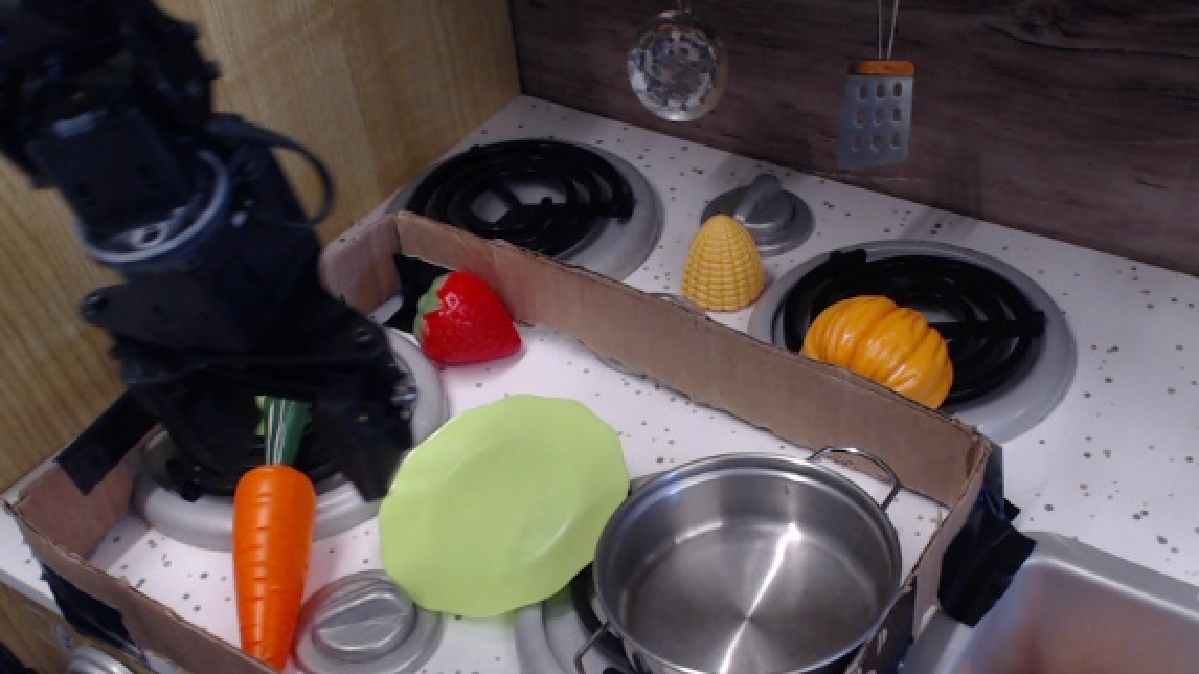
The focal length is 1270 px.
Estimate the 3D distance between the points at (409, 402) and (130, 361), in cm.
8.8
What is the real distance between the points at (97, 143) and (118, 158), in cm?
0.6
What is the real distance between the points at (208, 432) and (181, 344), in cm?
5.0
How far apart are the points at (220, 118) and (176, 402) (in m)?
0.089
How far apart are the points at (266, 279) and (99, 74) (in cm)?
7.0
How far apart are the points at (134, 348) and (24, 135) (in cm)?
9.5
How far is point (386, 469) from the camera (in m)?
0.395
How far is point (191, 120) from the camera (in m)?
0.308
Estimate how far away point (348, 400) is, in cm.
35.4
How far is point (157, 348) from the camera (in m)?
0.380
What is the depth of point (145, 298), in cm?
34.3
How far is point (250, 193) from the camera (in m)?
0.340
